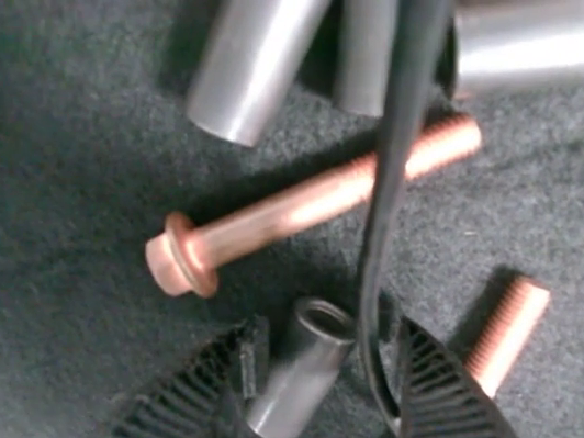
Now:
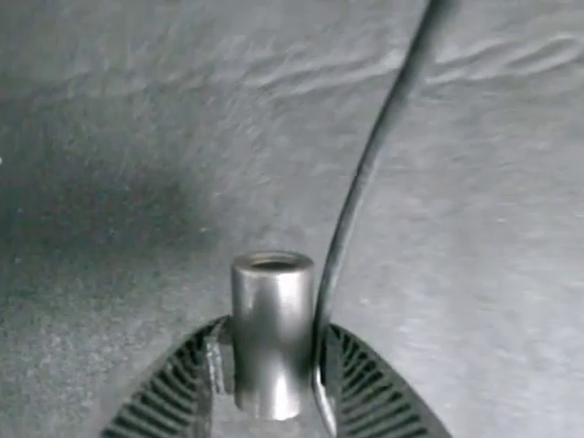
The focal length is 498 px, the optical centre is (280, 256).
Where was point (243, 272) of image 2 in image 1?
moved
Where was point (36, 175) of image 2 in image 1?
out of view
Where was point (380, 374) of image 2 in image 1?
on the gripper
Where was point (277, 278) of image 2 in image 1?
moved
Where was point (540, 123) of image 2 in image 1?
out of view
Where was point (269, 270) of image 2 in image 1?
moved
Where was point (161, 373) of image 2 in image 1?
on the gripper
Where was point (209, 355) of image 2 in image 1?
on the gripper
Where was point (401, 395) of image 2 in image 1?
on the gripper
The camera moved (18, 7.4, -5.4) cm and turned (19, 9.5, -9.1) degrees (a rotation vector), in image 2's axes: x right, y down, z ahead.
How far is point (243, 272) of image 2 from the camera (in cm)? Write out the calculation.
In image 1: it moved, so can't triangulate
Estimated depth ~ 11.5 cm
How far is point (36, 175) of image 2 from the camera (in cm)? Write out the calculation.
In image 1: out of view, so can't triangulate
Estimated depth ~ 18.4 cm
